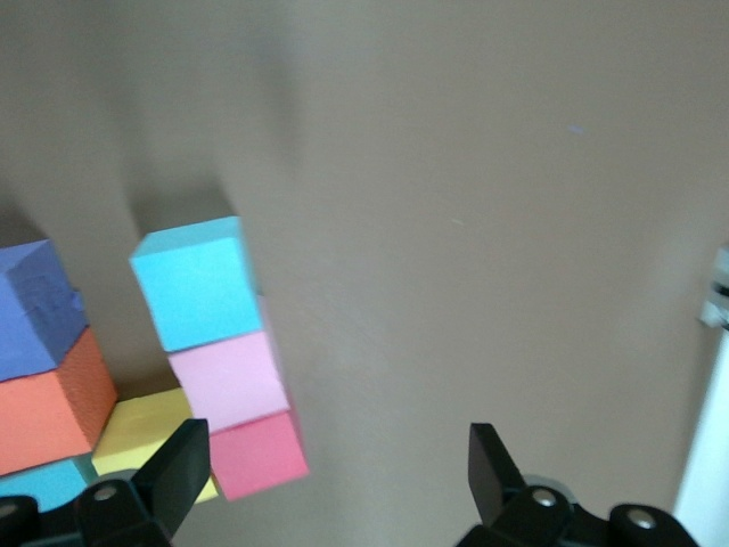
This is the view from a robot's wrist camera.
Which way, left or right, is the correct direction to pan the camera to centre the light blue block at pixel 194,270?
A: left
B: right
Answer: A
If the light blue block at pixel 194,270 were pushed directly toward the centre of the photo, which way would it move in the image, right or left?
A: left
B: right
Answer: B
